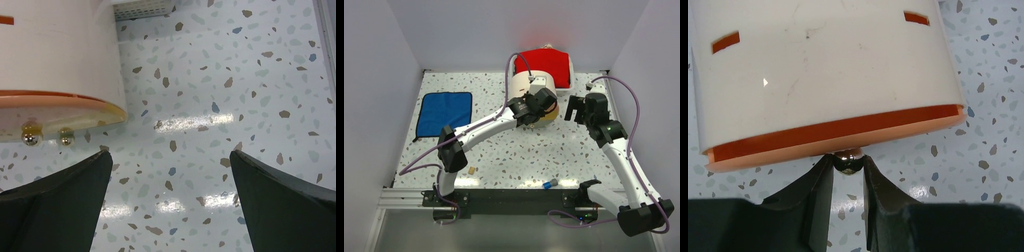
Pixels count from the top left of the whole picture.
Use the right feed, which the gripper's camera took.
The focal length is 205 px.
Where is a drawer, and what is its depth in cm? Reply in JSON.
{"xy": [835, 137], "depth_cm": 11.0}
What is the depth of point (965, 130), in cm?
37.7
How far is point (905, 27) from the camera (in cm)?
12.0
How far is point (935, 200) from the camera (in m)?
0.360
